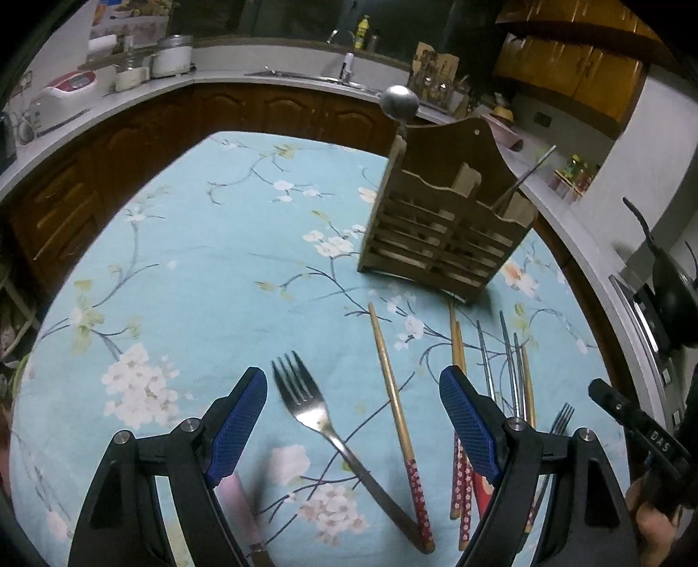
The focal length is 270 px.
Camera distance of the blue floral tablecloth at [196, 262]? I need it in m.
0.23 m
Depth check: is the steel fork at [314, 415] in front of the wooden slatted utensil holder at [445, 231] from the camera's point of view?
Yep
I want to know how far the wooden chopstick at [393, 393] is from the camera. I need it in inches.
8 in
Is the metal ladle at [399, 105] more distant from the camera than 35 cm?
Nope
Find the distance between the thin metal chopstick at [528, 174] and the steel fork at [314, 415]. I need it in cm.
31 cm
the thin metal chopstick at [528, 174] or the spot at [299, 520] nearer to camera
The spot at [299, 520]
